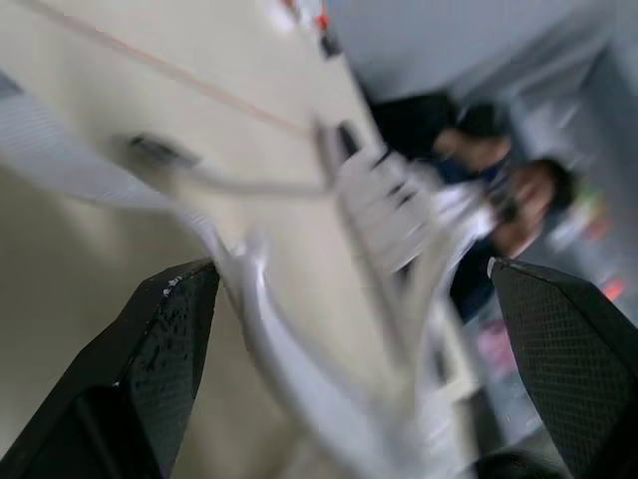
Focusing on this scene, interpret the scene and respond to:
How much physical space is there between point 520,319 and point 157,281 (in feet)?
0.259

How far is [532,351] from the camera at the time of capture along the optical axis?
8.3 cm

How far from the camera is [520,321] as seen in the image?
0.290ft

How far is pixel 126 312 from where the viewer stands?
0.219 feet

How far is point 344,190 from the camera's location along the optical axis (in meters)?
0.348

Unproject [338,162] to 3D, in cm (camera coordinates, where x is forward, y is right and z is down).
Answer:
(35.4, 1.7, -6.9)

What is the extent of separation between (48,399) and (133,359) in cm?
1.3

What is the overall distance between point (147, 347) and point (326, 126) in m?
0.380

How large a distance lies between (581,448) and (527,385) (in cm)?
1.7

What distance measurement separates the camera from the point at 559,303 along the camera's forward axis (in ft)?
0.242

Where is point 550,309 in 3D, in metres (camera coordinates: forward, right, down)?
(0.076, 0.045, 0.014)

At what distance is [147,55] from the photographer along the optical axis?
0.584 ft

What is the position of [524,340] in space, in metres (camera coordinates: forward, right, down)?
(0.086, 0.046, 0.023)

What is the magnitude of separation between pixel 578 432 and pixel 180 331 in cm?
7.5

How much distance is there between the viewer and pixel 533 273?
8.4cm

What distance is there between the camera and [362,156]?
35.0 centimetres

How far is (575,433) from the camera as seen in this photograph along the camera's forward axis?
0.070m
